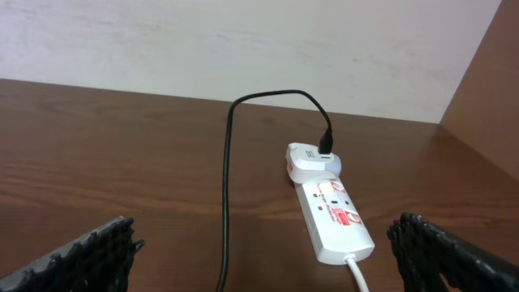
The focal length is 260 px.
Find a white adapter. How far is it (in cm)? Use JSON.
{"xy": [343, 243], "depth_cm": 27.6}
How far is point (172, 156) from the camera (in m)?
0.406
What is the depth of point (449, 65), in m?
0.618
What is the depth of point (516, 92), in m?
0.516
